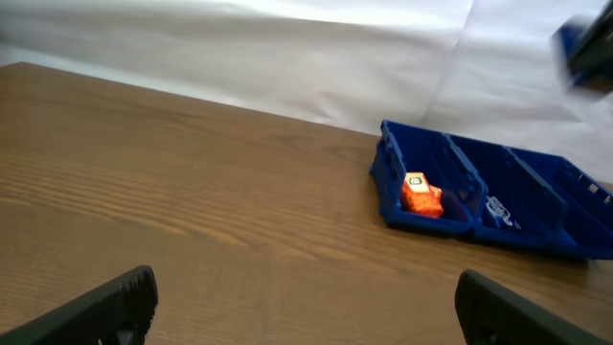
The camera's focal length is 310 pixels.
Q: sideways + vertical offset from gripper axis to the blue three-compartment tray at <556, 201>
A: Right: 28.8 centimeters, down: 11.8 centimeters
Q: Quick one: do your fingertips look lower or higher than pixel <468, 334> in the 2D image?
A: Higher
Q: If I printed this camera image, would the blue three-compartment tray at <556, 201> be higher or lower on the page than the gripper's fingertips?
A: Higher
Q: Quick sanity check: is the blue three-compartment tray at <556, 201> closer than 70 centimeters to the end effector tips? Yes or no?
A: Yes
